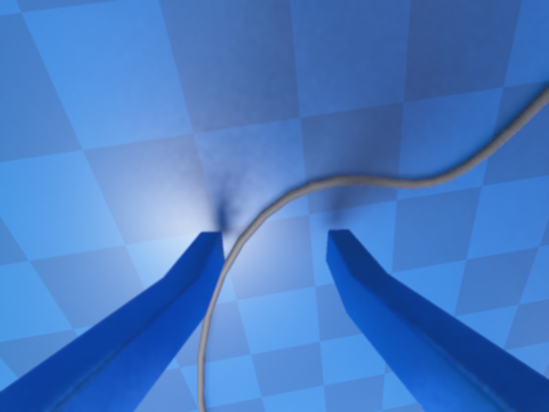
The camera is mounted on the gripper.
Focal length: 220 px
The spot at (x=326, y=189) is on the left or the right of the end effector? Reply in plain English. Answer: Right, I think.
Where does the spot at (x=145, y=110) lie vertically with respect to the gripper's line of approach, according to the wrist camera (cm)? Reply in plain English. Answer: 6 centimeters up in the tool frame.
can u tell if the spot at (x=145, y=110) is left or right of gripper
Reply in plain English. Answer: Left!
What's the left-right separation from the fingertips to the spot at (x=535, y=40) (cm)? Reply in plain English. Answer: 11 centimeters right to line up with the spot at (x=535, y=40).
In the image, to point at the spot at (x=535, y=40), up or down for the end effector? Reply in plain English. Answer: I'd say up.
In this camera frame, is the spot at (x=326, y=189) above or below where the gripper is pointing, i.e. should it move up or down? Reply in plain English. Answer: Looks like up.
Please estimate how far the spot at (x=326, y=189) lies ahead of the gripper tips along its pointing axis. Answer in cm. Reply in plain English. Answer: 2 centimeters forward.
